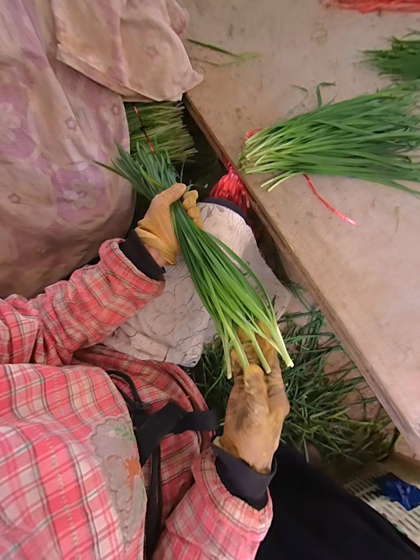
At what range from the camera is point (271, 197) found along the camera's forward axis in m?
0.453

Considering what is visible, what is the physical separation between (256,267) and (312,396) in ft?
1.332

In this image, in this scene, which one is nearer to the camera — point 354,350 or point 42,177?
point 354,350

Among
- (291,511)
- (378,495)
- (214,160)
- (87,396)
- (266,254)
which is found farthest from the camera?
(266,254)

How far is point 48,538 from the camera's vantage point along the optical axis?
0.545 ft

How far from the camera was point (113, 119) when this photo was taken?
0.529 meters

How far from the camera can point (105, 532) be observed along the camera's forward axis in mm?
180

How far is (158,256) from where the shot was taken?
0.322 m

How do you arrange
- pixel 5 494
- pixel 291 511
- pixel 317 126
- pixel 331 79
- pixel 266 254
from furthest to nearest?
pixel 266 254 > pixel 331 79 > pixel 317 126 > pixel 291 511 > pixel 5 494

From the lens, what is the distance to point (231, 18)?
0.660 m

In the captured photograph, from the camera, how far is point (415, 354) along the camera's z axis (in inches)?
13.97

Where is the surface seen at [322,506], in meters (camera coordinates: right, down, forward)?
(0.156, 0.314, 0.328)

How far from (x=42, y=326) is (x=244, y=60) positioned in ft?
2.443

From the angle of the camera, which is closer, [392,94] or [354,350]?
[354,350]

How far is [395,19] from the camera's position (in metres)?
0.639

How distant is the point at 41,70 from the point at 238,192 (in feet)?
1.374

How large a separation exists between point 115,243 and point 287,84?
22.42 inches

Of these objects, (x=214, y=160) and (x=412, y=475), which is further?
(x=214, y=160)

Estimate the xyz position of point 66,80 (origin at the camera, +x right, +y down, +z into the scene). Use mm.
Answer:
(-281, -390, 463)

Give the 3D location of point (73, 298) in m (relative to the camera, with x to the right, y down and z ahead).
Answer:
(-0.175, 0.024, 0.303)

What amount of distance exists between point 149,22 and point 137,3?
0.037m

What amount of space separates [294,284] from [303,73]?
561mm

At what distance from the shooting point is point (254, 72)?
57.7 cm
